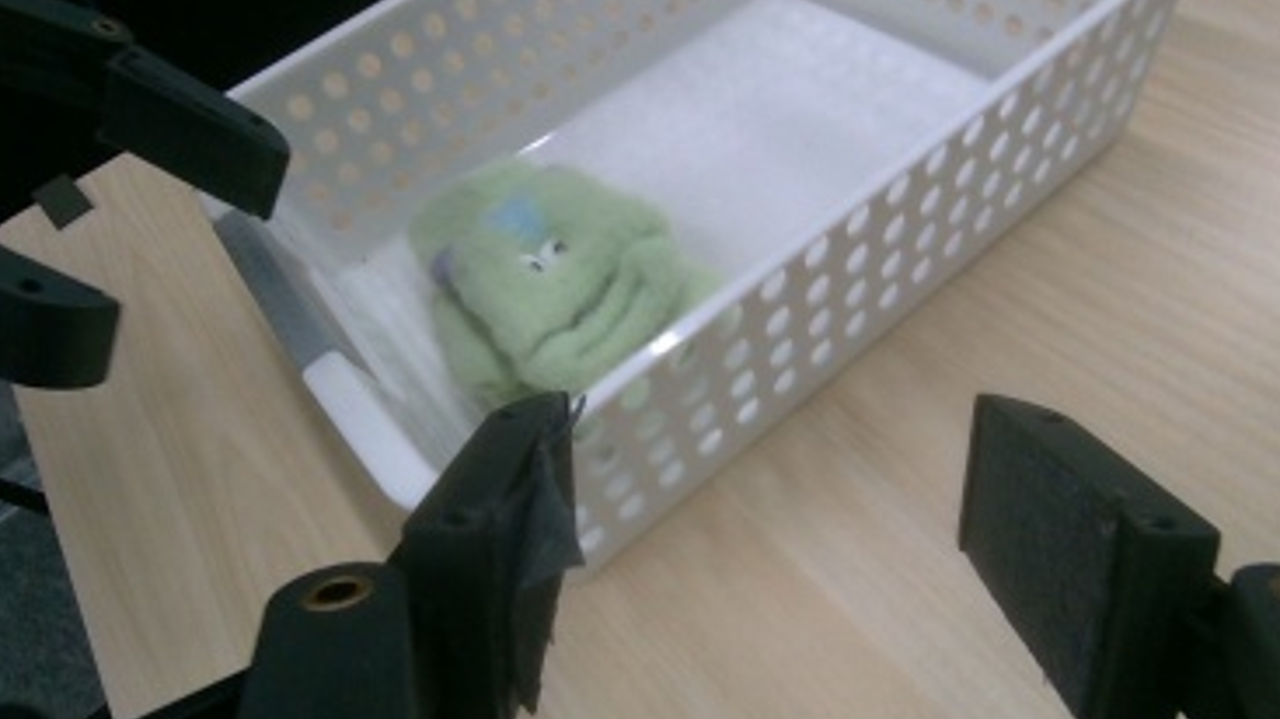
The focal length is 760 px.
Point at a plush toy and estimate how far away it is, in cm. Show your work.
Pixel: (559, 270)
Opposite edges: (445, 342), (635, 199)
Apparent size = sqrt((635 - 445)^2 + (342 - 199)^2) = 238 px
True size: about 8.1 cm
Depth = focal length * true size / apparent size = 760 * 8.1 / 238 = 25.9 cm
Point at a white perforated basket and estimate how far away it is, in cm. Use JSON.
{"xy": [845, 116], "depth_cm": 31.9}
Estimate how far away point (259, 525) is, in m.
0.267
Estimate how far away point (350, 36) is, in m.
0.278
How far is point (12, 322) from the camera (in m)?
0.124
